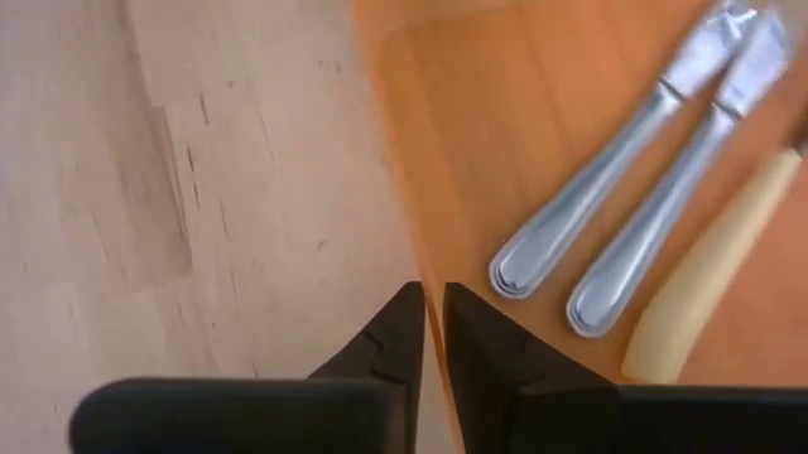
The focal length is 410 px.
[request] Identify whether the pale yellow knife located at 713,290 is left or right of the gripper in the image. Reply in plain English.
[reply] The side of the gripper that the pale yellow knife located at 713,290 is on is the right.
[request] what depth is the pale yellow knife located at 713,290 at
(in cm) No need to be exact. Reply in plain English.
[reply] From where the picture was taken, the pale yellow knife located at 713,290 is about 15 centimeters away.
